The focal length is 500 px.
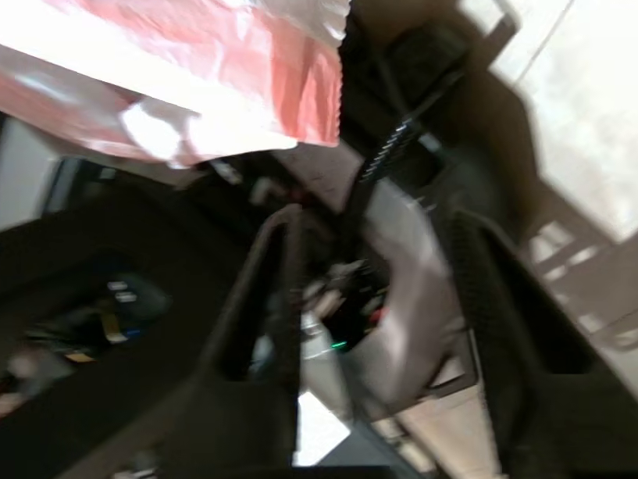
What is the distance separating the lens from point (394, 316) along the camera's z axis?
1.814 feet

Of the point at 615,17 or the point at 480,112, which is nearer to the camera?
the point at 615,17

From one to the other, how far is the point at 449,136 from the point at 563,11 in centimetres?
17.6

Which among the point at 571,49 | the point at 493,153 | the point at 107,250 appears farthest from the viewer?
the point at 493,153

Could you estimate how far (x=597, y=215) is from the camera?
1.985ft

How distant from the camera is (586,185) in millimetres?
591

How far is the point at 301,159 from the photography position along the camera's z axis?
19.78 inches

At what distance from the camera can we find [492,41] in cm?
56.9

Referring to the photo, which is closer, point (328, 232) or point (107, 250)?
point (107, 250)

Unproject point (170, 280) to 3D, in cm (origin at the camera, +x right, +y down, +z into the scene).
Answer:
(-11.2, 3.1, 38.8)

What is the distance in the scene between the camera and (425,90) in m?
0.531

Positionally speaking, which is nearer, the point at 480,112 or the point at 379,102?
the point at 379,102

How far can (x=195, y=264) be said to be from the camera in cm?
41.0

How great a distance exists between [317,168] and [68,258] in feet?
0.766

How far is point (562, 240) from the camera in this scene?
0.663 m

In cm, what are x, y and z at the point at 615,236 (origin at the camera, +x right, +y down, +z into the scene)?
(36.7, -0.4, 60.4)

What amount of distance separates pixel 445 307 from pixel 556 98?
0.886ft

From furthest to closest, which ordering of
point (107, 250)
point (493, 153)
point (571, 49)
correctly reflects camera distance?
point (493, 153) → point (571, 49) → point (107, 250)

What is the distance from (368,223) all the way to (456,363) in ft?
0.751

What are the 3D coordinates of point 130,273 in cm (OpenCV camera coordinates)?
(-14.1, 2.5, 38.4)

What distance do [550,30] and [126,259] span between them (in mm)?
472

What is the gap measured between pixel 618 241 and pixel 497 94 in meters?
0.235

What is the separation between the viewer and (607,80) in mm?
506
